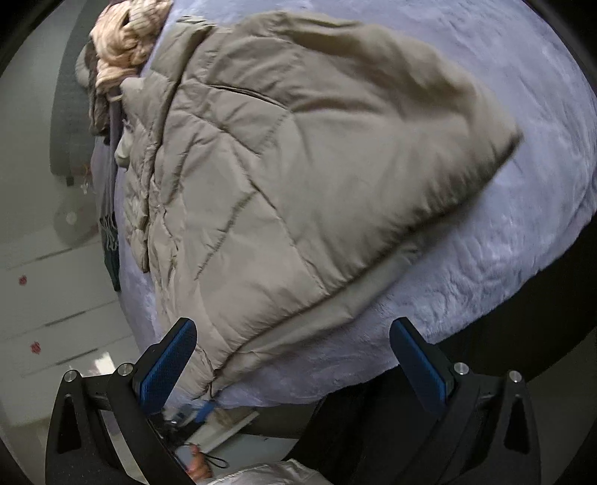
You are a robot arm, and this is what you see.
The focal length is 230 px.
Seen from the camera, the point at x=252, y=135 lies at a depth of 143 millimetres.
Seen from the camera, the point at x=252, y=204 lies at a depth of 141 millimetres.
The cover at x=485, y=261 has a depth from the camera of 93 millimetres.
The picture puts the point at x=217, y=196 at a depth of 171 millimetres.
Of the point at x=247, y=280 and the point at x=185, y=123, the one nearer the lens is the point at x=247, y=280.
The camera sees the point at x=152, y=370 at a depth of 64 millimetres.
